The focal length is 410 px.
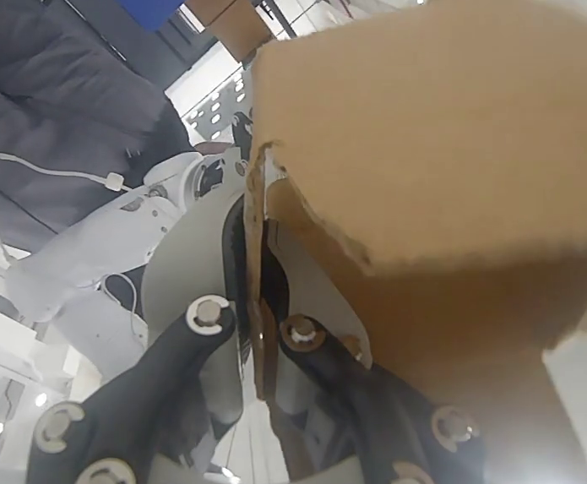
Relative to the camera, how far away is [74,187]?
68.7cm

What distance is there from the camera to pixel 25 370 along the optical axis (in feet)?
17.14

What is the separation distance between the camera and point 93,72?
0.72m

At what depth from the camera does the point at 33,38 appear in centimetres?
65.7

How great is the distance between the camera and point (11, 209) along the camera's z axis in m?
0.64

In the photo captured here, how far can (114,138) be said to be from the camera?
757 millimetres
